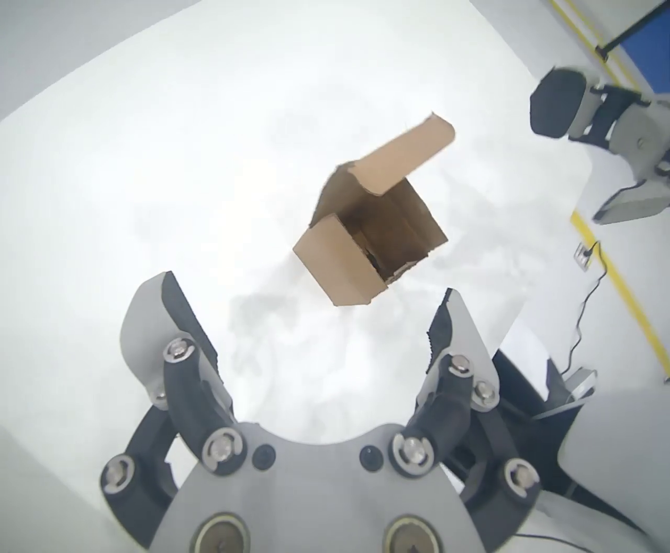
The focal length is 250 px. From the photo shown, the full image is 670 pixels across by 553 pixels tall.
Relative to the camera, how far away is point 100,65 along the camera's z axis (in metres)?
0.242

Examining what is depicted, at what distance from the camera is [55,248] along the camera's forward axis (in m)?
0.217

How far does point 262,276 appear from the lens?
26.4 centimetres

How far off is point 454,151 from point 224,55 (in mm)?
326

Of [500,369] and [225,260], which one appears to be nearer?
[225,260]

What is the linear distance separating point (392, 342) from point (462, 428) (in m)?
0.237

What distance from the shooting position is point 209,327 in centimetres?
24.6

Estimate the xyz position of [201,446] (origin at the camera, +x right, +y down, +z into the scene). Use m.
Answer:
(-0.030, 0.041, 0.060)

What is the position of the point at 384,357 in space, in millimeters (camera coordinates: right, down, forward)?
(76, 89, 292)

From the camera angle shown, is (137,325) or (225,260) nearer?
(137,325)

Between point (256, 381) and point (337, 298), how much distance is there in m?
0.118

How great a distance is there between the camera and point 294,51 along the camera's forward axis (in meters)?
0.304

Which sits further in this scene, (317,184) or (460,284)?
(460,284)

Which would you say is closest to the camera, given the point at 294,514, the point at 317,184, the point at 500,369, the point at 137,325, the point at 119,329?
the point at 294,514

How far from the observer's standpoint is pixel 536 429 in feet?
1.884

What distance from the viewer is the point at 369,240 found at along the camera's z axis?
0.290m

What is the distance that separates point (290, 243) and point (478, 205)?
28.3cm

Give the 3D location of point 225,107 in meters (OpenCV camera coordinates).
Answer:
(-0.107, -0.196, 0.273)

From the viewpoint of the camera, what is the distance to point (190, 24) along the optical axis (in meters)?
0.273

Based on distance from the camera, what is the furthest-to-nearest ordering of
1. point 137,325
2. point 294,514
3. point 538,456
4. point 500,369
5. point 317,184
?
point 500,369
point 538,456
point 317,184
point 137,325
point 294,514

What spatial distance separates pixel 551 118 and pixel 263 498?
32.6 cm

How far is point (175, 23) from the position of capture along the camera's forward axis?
268 millimetres

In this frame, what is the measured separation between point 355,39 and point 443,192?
246 millimetres
